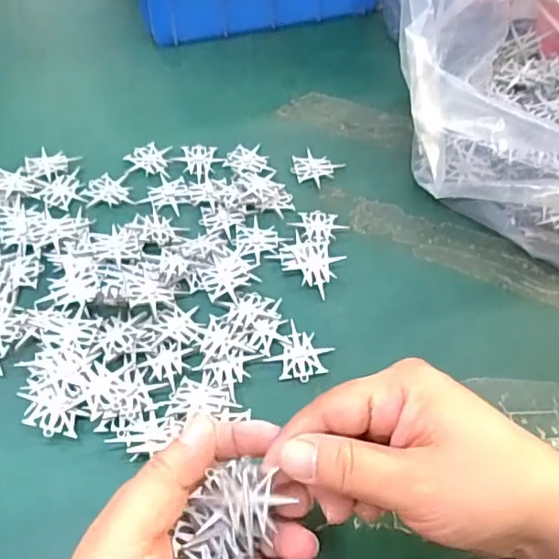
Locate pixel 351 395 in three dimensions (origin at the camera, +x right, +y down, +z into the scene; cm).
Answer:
(2.9, 4.7, 22.8)

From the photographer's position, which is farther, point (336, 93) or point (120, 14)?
point (120, 14)

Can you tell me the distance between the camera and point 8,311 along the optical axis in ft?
1.126

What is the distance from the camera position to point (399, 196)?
42.0 centimetres

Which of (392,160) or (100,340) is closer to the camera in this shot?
(100,340)

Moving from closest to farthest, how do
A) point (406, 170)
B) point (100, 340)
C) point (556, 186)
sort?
point (100, 340) → point (556, 186) → point (406, 170)

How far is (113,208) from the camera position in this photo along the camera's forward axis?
39.7 cm

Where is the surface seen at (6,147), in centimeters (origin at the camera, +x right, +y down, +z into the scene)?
(-20.7, -10.0, 42.6)

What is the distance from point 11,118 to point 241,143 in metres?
0.185

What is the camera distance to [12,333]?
33.2 centimetres

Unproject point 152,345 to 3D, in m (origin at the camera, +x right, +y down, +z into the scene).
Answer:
(-0.075, 0.039, 0.333)

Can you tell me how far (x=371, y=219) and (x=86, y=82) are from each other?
27.3cm

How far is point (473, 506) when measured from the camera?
0.675 feet

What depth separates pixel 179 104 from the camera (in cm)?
47.2

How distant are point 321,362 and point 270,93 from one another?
257mm

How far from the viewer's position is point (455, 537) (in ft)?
0.677

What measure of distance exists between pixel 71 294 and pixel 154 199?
95 millimetres

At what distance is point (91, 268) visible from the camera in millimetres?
359

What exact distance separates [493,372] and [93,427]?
0.774ft

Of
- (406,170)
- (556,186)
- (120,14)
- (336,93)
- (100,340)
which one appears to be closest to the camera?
(100,340)

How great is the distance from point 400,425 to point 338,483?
3.3cm

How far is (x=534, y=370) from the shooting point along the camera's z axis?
0.346m

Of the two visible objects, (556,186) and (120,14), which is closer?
(556,186)
